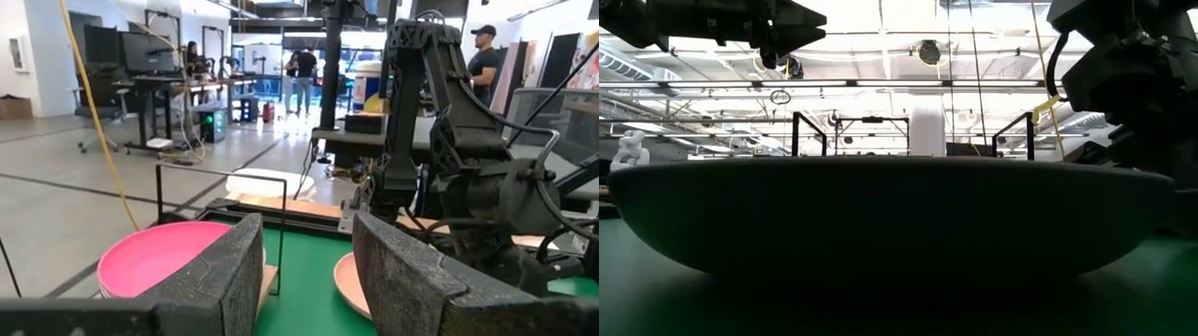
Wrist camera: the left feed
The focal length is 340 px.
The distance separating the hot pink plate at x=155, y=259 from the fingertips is 15.5 in.
